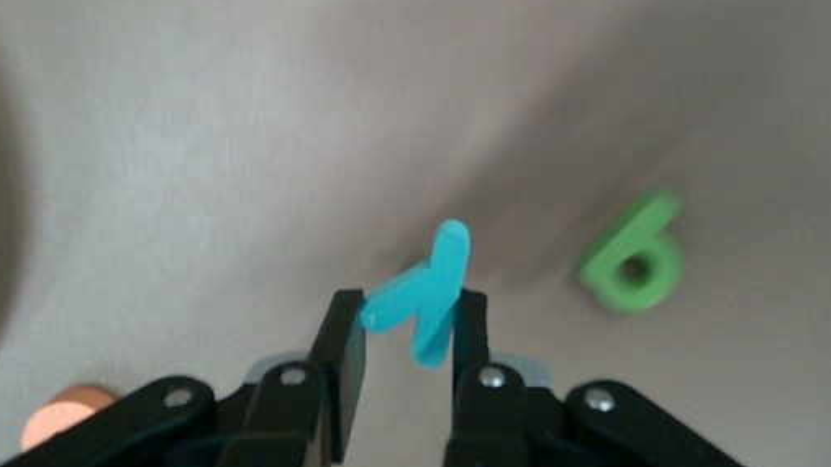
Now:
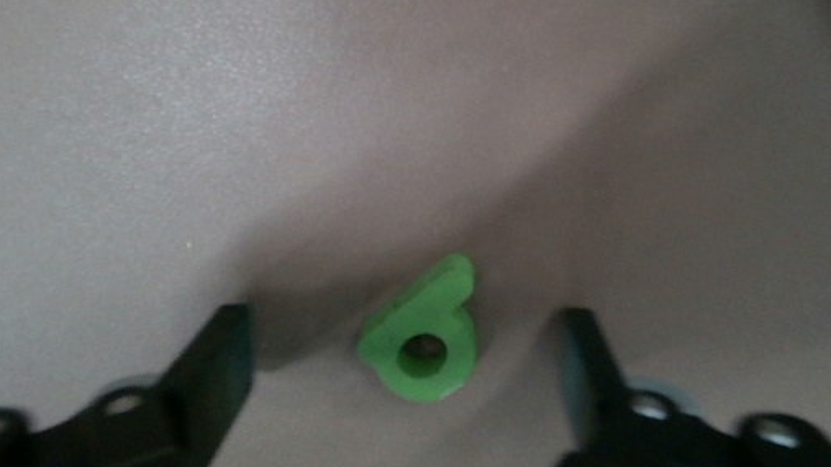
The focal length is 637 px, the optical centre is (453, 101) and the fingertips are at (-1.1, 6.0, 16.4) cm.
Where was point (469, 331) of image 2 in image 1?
[674, 247]
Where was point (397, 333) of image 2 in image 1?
[611, 258]
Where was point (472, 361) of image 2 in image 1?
[681, 269]
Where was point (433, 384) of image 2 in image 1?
[648, 293]
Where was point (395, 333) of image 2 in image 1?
[609, 258]
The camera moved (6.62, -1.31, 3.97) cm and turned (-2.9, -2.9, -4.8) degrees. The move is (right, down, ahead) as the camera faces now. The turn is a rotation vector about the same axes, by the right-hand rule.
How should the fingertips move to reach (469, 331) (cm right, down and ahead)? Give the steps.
In image 1: (674, 247)
Lens distortion: small
With the camera's turn undone = (674, 247) rotated by (2.9, 2.9, 4.8) degrees = (696, 235)
Parallax in x = 696 - 469 = 227 px
Pixels from centre = 696 - 453 = 243 px
Depth = (focal length × move right - pixels from centre × move ahead) / parallax = (637 × 6.62 - 243 × 3.97) / 227 = (4216.94 - 964.71) / 227 = 3252.23 / 227 = 14.3 cm
Right of the camera = (x - centre x) × depth / focal length = (469 - 453) × 14.3 / 637 = 0.4 cm
Down from the camera = (y - centre y) × depth / focal length = (331 - 101) × 14.3 / 637 = 5.2 cm
From the fingertips = (right, down, depth) - fingertips = (0.4, 5.2, 14.3) - (-1.1, 6.0, 16.4) = (1.5, -0.8, -2.1) cm
Between the fingers? yes
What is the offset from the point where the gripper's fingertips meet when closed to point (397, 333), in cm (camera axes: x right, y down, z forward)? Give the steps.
In image 1: (611, 258)
Lens distortion: small
With the camera's turn undone = (611, 258) rotated by (2.9, 2.9, 4.8) degrees = (631, 240)
Parallax in x = 631 - 397 = 234 px
Pixels from centre = 631 - 453 = 178 px
Depth = (focal length × move right - pixels from centre × move ahead) / parallax = (637 × 6.62 - 178 × 3.97) / 234 = (4216.94 - 706.66) / 234 = 3510.28 / 234 = 15.0 cm
Right of the camera = (x - centre x) × depth / focal length = (397 - 453) × 15.0 / 637 = -1.3 cm
Down from the camera = (y - centre y) × depth / focal length = (333 - 101) × 15.0 / 637 = 5.5 cm
From the fingertips = (right, down, depth) - fingertips = (-1.3, 5.5, 15.0) - (-1.1, 6.0, 16.4) = (-0.2, -0.5, -1.4) cm
Between the fingers? yes
